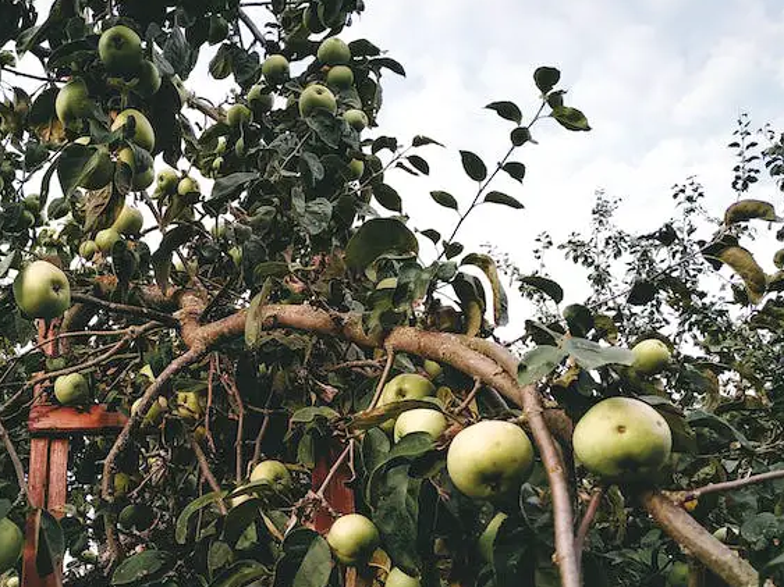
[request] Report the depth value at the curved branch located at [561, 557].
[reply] Approximately 69.9 cm.
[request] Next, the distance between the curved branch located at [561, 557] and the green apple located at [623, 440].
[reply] The distance is about 12.1 cm.
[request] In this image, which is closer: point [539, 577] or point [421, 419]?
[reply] That would be point [539, 577].
